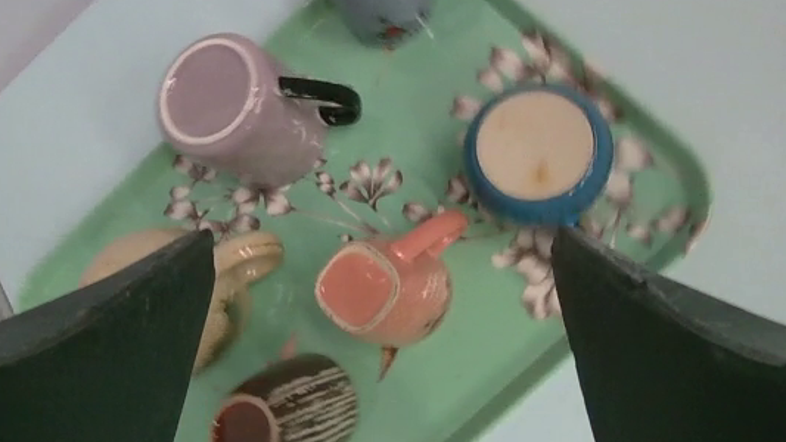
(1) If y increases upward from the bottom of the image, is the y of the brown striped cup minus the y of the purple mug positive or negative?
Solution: Negative
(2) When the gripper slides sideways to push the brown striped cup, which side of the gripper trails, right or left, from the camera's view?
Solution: Right
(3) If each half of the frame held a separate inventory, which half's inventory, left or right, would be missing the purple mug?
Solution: Right
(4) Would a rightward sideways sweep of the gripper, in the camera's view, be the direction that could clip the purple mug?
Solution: No
